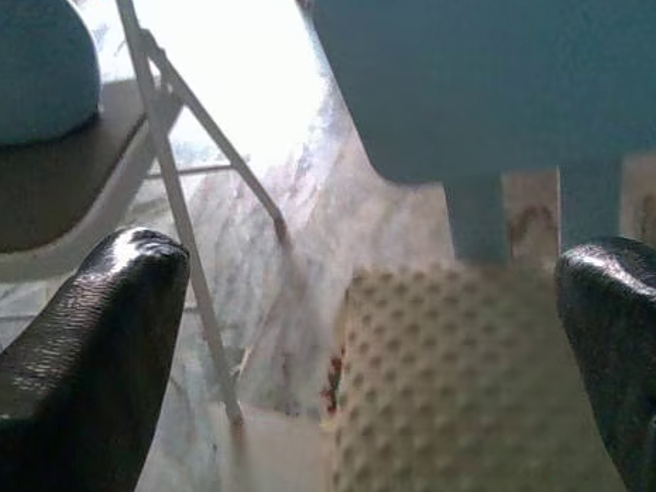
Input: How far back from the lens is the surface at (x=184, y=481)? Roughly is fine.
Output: 86 centimeters or so.
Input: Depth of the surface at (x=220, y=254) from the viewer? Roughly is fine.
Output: About 113 centimeters.
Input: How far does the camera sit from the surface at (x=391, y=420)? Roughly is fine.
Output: Approximately 39 centimeters.
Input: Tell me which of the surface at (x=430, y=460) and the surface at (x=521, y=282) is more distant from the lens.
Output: the surface at (x=521, y=282)
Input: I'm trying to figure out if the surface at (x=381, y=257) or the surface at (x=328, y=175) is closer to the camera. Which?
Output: Going with the surface at (x=381, y=257).
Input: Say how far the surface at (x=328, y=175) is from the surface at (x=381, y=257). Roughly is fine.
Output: Just about 26 centimeters.
